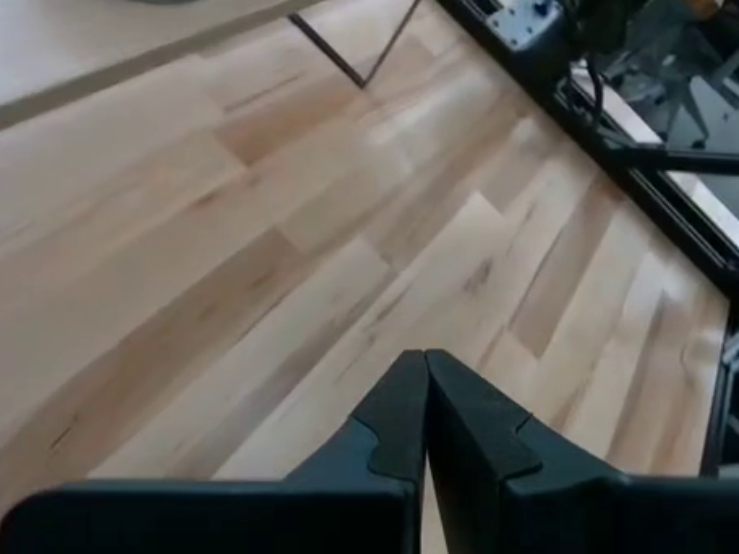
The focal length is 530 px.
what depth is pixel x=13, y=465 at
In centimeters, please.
Pixel x=13, y=465 sits 24.3 cm from the camera.
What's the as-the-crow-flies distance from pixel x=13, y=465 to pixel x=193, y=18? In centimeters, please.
Measured point to point, pixel x=13, y=465 and pixel x=193, y=18 are 21.7 cm apart.
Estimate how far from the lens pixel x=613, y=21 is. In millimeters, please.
Pixel x=613, y=21 has a depth from the camera of 528 mm.
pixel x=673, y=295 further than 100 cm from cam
No.
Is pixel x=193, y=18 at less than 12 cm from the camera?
No.
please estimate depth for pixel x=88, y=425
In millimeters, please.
The estimated depth of pixel x=88, y=425 from the camera is 264 mm.
